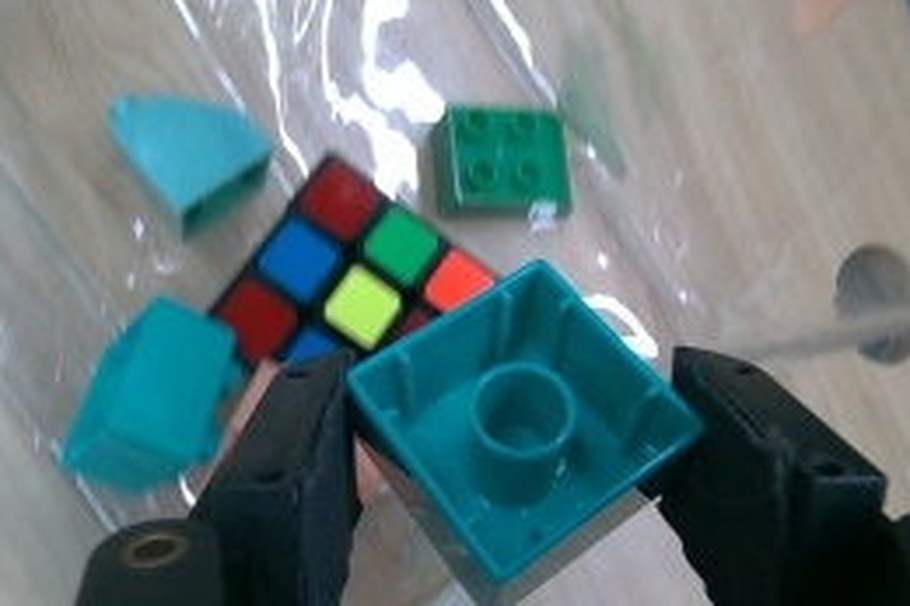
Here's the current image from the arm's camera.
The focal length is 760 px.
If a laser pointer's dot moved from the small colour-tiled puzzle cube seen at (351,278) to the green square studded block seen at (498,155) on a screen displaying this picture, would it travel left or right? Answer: right
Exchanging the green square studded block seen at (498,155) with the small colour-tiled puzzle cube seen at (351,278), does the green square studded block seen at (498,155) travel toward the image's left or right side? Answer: left
